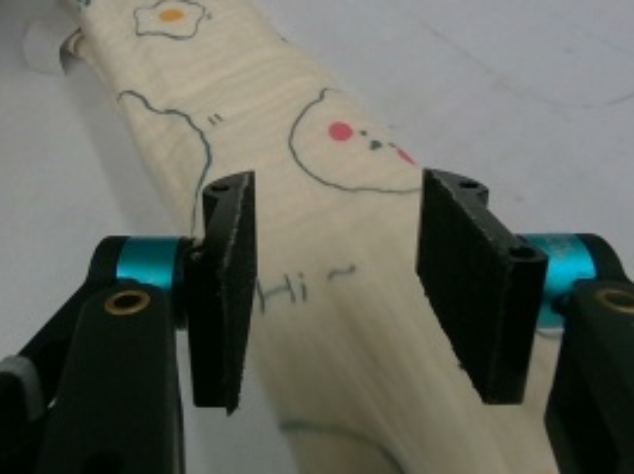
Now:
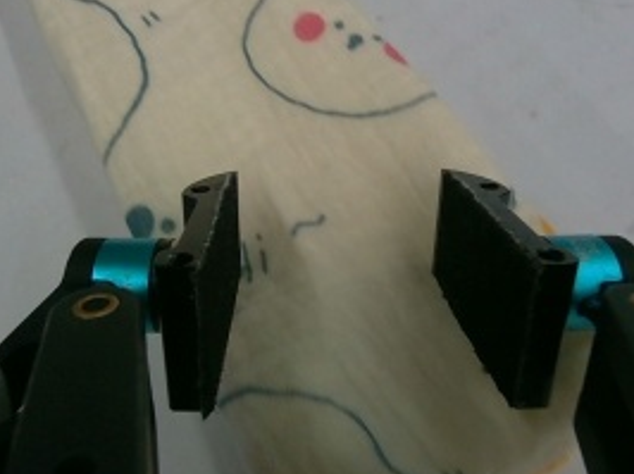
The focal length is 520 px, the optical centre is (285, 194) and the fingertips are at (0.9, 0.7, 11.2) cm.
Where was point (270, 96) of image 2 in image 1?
[309, 179]
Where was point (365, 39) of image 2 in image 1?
[383, 144]
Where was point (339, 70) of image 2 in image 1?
[363, 163]
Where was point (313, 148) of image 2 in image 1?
[342, 217]
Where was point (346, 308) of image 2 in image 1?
[370, 343]
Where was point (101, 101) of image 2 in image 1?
[180, 185]
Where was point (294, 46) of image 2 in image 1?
[329, 144]
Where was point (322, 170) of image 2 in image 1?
[350, 233]
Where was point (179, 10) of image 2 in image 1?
[240, 114]
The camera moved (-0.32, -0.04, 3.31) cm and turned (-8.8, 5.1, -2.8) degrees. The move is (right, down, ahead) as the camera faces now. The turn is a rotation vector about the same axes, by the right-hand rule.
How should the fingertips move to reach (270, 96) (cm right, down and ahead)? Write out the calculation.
Same point in image 1: (309, 179)
Lens distortion: small
Without the rotation = (309, 179) rotated by (8.8, -5.1, 2.8) degrees = (265, 98)
Parallax in x = 265 - 270 = -5 px, too small to triangulate
Depth ≈ 11.4 cm
Right of the camera = (x - centre x) * depth / focal length = (270 - 285) * 11.4 / 520 = -0.3 cm
Down from the camera = (y - centre y) * depth / focal length = (96 - 194) * 11.4 / 520 = -2.1 cm
From the fingertips = (right, down, depth) - fingertips = (-0.3, -2.1, 11.4) - (0.9, 0.7, 11.2) = (-1.2, -2.8, 0.2) cm
Is that point where the fingertips would close? no
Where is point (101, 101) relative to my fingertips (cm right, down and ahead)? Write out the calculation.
Same point in image 1: (180, 185)
Lens distortion: small
Without the rotation = (180, 185) rotated by (8.8, -5.1, 2.8) degrees = (131, 97)
Parallax in x = 131 - 101 = 30 px
Pixels from centre = 131 - 285 = -154 px
Depth = (focal length * move right - pixels from centre * move ahead) / parallax = (520 * (-0.32) - (-154) * 3.31) / 30 = (-166.4 - (-509.74)) / 30 = 343.34 / 30 = 11.4 cm
Right of the camera = (x - centre x) * depth / focal length = (101 - 285) * 11.4 / 520 = -4.0 cm
Down from the camera = (y - centre y) * depth / focal length = (101 - 194) * 11.4 / 520 = -2.0 cm
From the fingertips = (right, down, depth) - fingertips = (-4.0, -2.0, 11.4) - (0.9, 0.7, 11.2) = (-4.9, -2.7, 0.2) cm
Is that point where the fingertips would close? no
